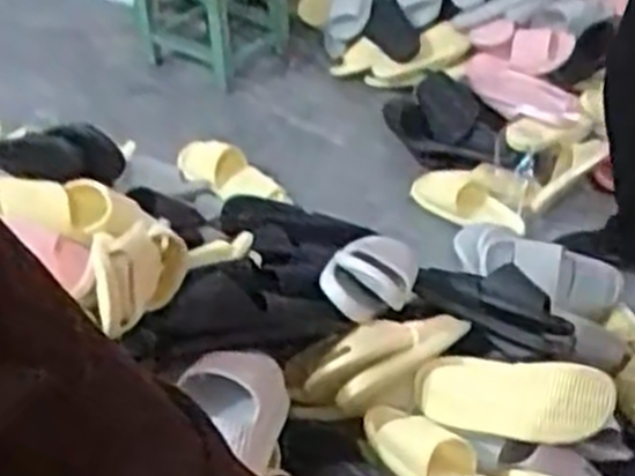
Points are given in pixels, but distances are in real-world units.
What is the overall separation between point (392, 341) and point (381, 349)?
2.1 centimetres

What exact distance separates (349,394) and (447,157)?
88.3 centimetres

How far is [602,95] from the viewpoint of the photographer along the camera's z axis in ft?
6.25

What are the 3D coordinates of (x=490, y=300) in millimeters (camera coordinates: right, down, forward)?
(255, 92, 1337)

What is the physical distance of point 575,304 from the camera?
4.946ft

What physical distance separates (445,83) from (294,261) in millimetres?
725

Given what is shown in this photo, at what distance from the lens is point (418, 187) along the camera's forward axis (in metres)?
1.94

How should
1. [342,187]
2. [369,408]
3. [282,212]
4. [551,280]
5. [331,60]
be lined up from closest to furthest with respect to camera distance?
[369,408]
[551,280]
[282,212]
[342,187]
[331,60]

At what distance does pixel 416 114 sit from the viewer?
210.1cm

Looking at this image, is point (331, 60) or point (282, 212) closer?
point (282, 212)

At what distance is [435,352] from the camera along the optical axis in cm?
126.7

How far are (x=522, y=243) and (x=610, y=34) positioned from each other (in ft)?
2.27

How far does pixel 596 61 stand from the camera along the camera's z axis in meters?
1.96

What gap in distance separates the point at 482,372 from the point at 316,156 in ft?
3.26

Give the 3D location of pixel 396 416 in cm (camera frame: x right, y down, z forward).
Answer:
(10.4, 23.8, 121.7)

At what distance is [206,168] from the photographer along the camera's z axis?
1895 mm

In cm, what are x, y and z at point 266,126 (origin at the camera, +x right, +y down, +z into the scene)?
(-11.3, -25.5, 219.6)

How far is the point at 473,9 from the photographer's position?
2192 mm

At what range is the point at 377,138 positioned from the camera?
7.125ft

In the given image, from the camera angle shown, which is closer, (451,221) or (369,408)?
(369,408)

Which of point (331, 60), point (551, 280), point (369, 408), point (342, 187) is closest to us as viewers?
point (369, 408)

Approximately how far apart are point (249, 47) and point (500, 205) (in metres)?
0.85

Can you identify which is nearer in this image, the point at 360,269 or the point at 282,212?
the point at 360,269
